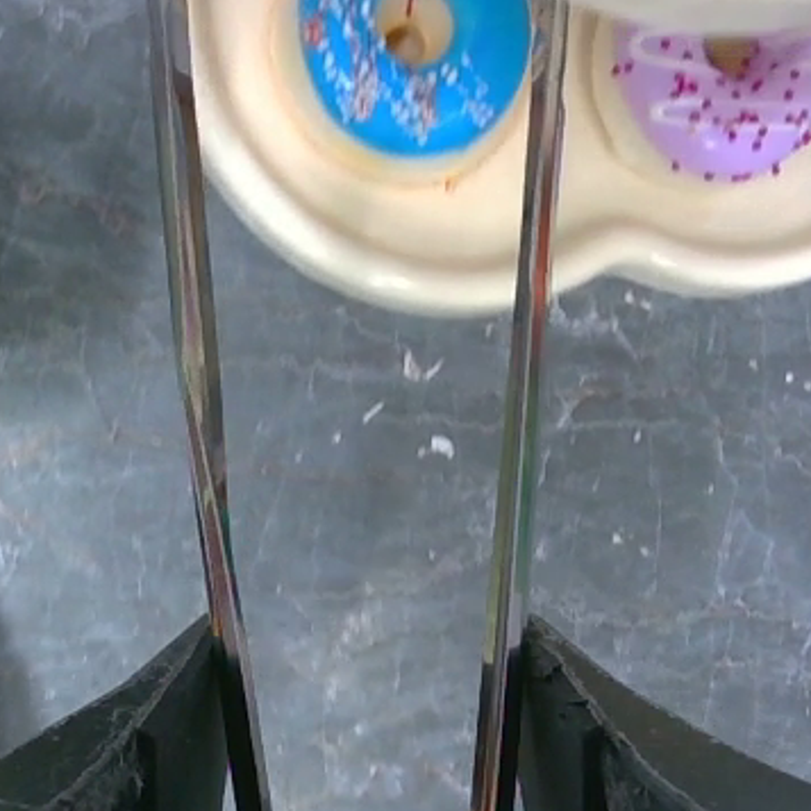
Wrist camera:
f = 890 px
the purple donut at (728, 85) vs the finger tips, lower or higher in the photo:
higher
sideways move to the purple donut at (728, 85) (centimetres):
right 10
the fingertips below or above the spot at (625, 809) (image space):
above
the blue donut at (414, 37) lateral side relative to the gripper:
right
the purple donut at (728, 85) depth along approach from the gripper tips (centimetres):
16
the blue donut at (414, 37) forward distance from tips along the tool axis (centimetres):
16
